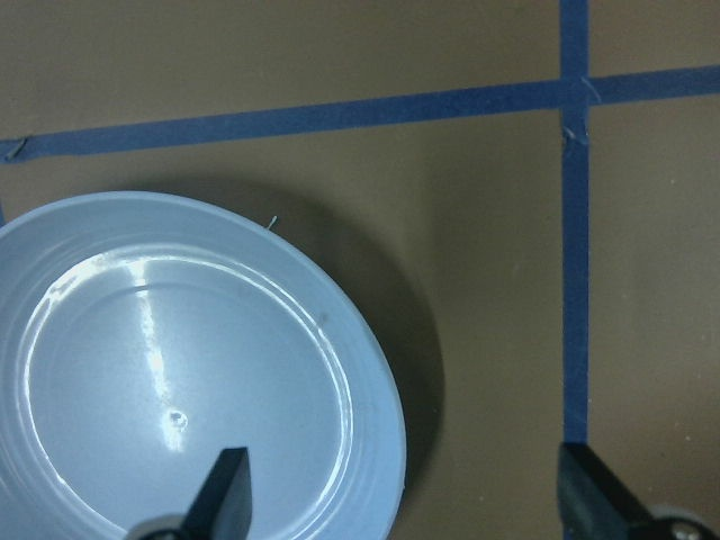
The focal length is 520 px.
measured depth of point (135, 438) - 230 millimeters
camera-to-point (240, 345) distance - 217 millimeters
sensor-to-point (98, 309) distance - 218 millimeters
true distance point (12, 48) to point (98, 309) - 108 millimeters
point (592, 423) distance to camera - 214 millimeters
depth to point (604, 108) - 188 millimeters
point (12, 48) depth from viewpoint - 201 millimeters
point (552, 231) z distance from camera - 199 millimeters
